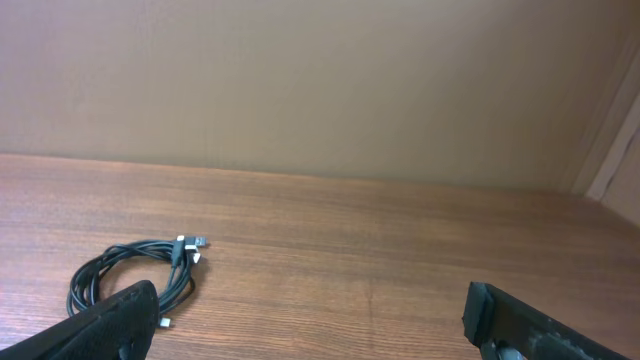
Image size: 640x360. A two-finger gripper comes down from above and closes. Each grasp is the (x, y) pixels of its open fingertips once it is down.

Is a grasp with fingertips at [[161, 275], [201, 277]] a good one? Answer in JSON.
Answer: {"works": true}

